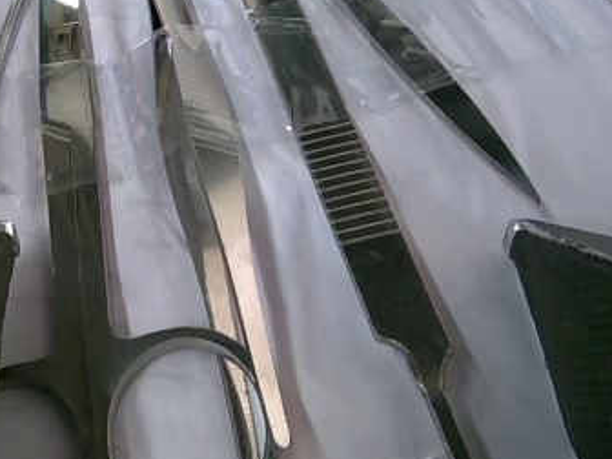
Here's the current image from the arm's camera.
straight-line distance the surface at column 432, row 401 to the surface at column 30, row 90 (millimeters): 80
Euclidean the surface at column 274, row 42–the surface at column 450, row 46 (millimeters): 30
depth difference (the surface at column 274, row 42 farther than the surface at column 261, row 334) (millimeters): 32
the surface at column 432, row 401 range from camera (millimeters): 85
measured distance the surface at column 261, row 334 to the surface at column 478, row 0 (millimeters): 76
